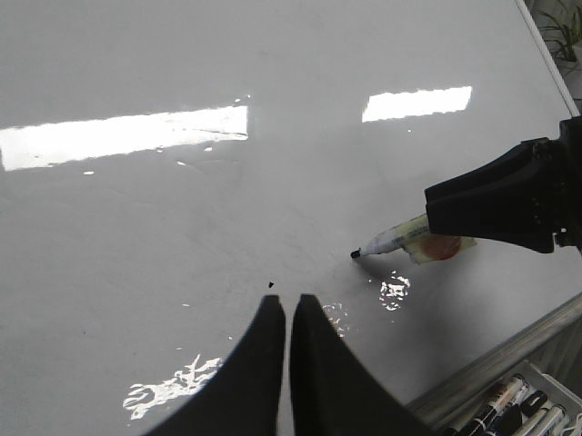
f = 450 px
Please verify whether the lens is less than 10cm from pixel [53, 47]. no
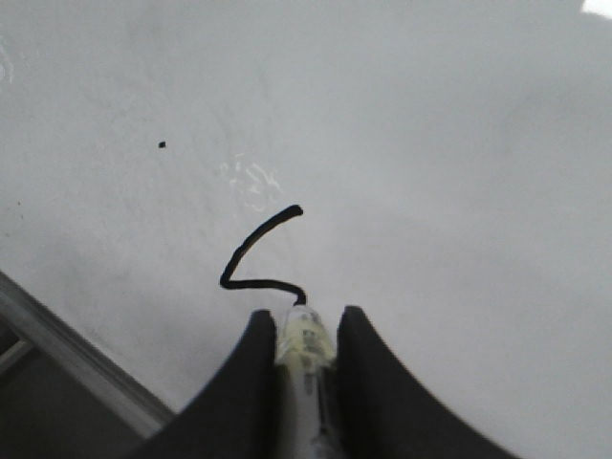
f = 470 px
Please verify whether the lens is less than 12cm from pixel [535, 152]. no
